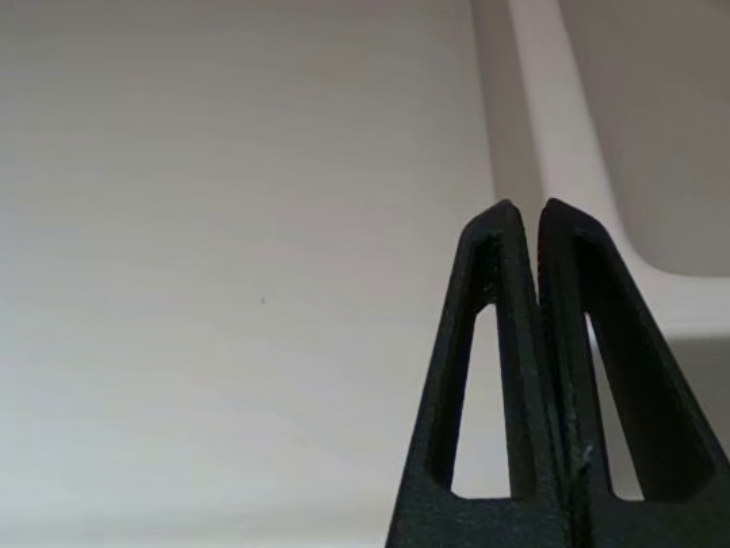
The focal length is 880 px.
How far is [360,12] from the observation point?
0.388 m

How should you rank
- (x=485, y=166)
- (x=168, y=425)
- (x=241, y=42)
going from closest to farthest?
(x=168, y=425)
(x=485, y=166)
(x=241, y=42)

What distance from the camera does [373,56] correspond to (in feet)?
1.180

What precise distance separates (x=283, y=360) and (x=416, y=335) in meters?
0.037

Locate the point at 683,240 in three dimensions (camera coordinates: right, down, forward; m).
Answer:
(0.118, -0.012, 0.314)

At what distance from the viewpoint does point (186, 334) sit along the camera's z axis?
0.254 metres

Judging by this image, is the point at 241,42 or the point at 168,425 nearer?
the point at 168,425

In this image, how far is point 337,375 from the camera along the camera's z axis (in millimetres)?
238

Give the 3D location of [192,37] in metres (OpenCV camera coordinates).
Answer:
(-0.071, -0.099, 0.378)

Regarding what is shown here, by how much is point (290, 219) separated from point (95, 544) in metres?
0.120

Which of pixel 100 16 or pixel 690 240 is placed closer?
pixel 690 240

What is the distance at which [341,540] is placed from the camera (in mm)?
199

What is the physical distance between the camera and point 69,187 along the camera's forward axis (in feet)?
1.007

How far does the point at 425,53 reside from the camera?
35.9 cm

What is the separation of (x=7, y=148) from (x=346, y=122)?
4.74 inches

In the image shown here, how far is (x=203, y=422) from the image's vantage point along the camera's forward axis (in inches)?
9.04

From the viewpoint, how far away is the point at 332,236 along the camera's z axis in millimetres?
279

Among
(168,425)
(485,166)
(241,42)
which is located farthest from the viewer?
(241,42)

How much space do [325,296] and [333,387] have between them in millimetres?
35

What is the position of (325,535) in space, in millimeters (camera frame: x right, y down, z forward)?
(-8, 59, 201)

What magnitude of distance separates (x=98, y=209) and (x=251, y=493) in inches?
5.03

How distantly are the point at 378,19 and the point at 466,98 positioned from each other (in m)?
0.073

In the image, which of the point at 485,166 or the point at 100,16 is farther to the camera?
the point at 100,16
